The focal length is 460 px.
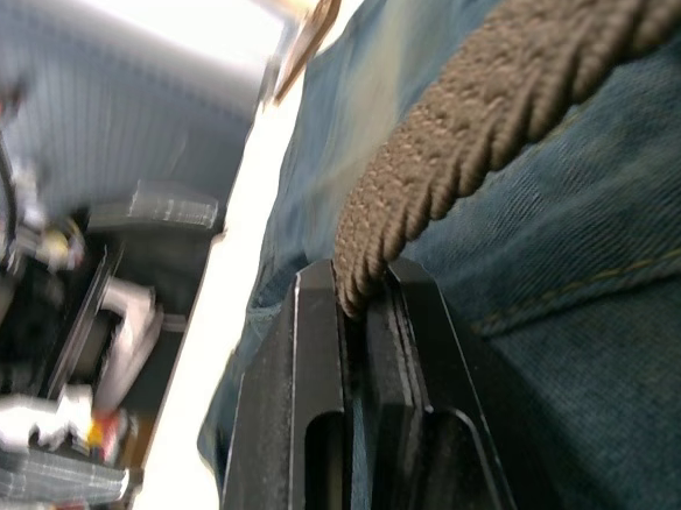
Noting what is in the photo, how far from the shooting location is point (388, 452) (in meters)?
0.062

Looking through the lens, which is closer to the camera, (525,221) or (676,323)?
(676,323)

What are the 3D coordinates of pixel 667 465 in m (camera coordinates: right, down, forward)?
(0.045, 0.029, 0.063)

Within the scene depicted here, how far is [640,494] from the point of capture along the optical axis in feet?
0.212

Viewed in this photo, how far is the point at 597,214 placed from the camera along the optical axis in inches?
3.26

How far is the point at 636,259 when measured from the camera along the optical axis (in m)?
0.074

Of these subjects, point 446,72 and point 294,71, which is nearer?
point 446,72

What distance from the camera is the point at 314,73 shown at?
43.9 centimetres

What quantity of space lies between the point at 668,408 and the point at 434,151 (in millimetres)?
49

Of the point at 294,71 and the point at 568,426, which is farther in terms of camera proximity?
the point at 294,71

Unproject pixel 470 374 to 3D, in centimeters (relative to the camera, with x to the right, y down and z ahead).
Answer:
(1.7, 1.6, 6.1)

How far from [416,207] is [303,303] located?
2.3cm

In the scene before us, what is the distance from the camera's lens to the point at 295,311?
0.071 meters

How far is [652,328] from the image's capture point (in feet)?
0.228

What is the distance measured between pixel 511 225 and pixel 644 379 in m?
0.041

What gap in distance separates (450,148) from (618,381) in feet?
0.147

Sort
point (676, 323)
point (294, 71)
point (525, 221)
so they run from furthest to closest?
point (294, 71)
point (525, 221)
point (676, 323)

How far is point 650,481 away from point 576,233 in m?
0.041

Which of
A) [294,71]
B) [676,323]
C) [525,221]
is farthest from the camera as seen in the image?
[294,71]

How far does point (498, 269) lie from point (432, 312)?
0.114ft

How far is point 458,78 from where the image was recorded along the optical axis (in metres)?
0.066

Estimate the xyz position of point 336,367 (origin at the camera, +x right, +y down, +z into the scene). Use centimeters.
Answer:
(-0.1, 1.5, 6.3)

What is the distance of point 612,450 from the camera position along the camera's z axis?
0.069m
